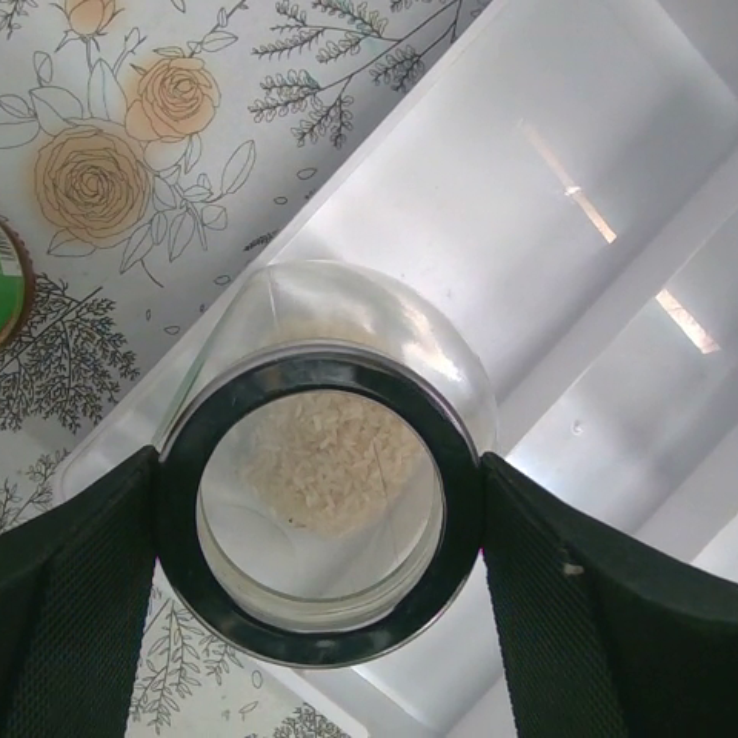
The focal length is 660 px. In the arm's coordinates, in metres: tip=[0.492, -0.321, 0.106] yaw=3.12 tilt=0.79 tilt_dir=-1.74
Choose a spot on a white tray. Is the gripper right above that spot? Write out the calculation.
White tray: pixel (635, 185)
Going straight down, the gripper lands at: (289, 404)
Offset right in the image ~ 0.129 m
Offset up in the image ~ 0.081 m
Image right, in the arm's axes = (cos(yaw), sin(yaw)) = (cos(3.12), sin(3.12)) = (-1.000, 0.022)
Image up, in the arm's axes = (-sin(yaw), cos(yaw)) = (-0.022, -1.000)
Move = offset right * image right + offset up * image up = 0.129 * (-1.000, 0.022) + 0.081 * (-0.022, -1.000) = (-0.131, -0.078) m
New position = tip + move = (0.492, -0.321) + (-0.131, -0.078) = (0.361, -0.399) m
Distance to move = sqrt((-0.131)**2 + (-0.078)**2) = 0.152 m
Lined up (within 0.02 m)? 0.152 >= 0.02, so no
